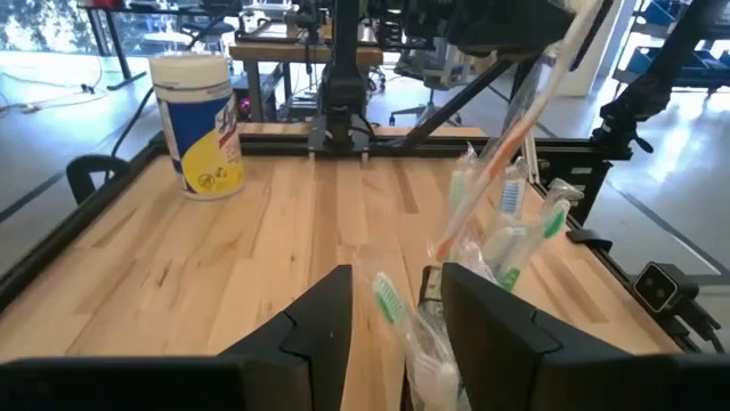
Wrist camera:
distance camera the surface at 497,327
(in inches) approx. 2.8 inches
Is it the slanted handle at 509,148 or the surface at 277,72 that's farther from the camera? the surface at 277,72
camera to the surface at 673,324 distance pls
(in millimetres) approx. 406 millimetres
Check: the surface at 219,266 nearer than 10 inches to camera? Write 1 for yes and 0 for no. 0
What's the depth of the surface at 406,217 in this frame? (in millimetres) approx. 582 millimetres
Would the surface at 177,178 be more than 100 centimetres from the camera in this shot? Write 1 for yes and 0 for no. 0
